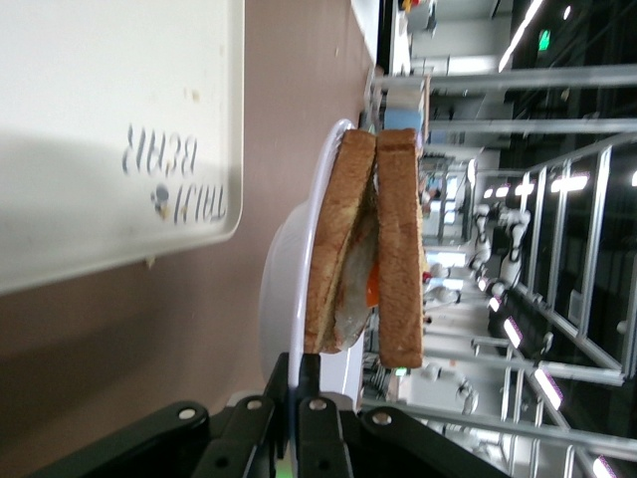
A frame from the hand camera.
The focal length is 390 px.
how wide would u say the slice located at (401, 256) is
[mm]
18 millimetres
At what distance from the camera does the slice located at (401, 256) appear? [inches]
6.5 inches
